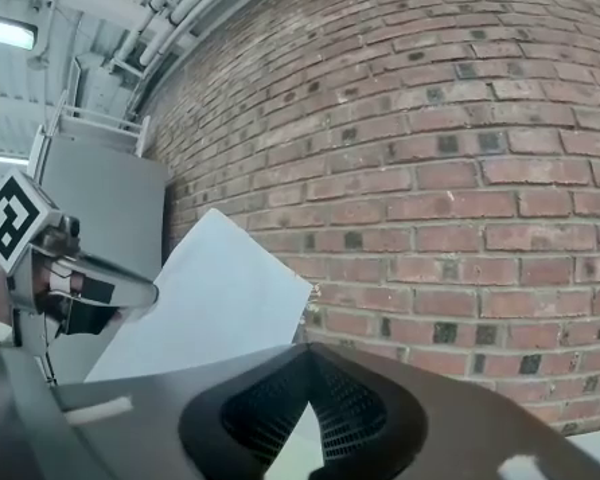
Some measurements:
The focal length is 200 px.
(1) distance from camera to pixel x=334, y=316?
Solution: Around 42.1 centimetres.
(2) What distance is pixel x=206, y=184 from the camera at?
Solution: Depth: 72.3 centimetres.
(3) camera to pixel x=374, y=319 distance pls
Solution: I'd say 37.3 centimetres.
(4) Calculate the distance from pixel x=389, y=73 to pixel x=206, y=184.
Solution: Best guess: 67.8 centimetres.
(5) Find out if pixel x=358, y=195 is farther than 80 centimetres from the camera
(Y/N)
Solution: N
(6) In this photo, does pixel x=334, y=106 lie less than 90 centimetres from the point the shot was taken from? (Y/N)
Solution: Y
